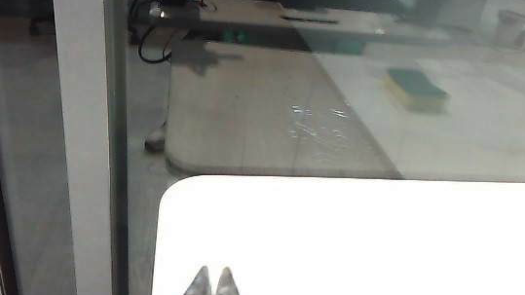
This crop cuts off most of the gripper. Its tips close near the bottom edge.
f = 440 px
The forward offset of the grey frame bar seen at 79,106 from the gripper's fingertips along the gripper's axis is 24.9 centimetres.
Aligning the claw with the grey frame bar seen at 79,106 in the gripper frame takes 13.8 centimetres to the left and 9.5 centimetres down.
